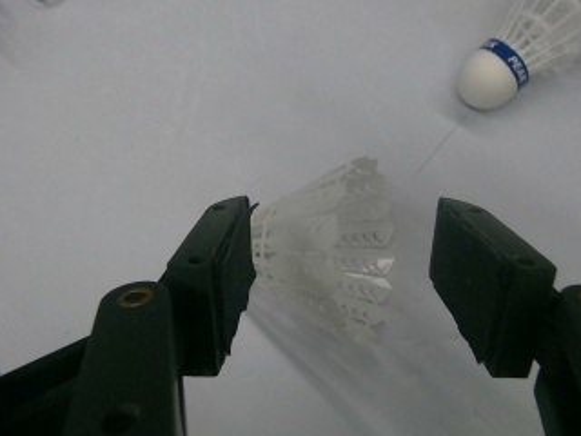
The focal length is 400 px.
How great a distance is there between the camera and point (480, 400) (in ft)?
0.45

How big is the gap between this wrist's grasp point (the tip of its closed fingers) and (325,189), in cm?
1.6

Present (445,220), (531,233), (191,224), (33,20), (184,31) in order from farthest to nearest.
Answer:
1. (33,20)
2. (184,31)
3. (191,224)
4. (531,233)
5. (445,220)

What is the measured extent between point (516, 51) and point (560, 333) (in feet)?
0.44

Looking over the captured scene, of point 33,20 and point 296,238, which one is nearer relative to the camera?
point 296,238

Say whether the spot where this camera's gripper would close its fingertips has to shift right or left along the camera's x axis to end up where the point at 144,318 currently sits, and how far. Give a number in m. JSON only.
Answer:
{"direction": "left", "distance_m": 0.038}

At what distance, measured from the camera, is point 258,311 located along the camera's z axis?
164 millimetres

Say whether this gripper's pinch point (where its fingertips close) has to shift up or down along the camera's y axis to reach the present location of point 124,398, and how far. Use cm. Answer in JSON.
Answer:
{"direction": "down", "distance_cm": 1.6}

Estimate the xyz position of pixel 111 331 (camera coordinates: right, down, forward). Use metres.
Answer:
(-0.028, 0.018, 0.062)

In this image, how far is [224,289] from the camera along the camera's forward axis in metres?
0.08

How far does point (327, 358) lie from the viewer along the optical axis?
0.15m

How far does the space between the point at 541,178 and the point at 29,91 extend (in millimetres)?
270

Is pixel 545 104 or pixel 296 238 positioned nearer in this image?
pixel 296 238

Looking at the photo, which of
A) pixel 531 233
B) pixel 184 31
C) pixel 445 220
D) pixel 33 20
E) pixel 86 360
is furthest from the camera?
pixel 33 20

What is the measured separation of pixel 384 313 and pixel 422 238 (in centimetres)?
3.5

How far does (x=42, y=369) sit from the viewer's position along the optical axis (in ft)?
0.21

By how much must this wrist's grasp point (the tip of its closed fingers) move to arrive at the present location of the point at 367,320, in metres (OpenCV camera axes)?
(0.015, 0.033, 0.038)

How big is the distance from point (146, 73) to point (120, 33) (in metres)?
0.04

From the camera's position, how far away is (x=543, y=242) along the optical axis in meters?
0.15

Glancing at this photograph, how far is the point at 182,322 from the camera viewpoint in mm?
73

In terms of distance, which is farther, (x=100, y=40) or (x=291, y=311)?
(x=100, y=40)

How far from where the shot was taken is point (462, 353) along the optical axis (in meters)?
0.14

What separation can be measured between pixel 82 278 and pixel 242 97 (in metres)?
0.12

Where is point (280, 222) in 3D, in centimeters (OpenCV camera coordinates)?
(-0.3, 0.1, 11.6)

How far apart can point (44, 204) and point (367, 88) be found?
0.17 metres

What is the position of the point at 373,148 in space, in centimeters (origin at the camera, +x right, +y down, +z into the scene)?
(3.8, -3.2, 18.0)

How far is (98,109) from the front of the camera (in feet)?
0.71
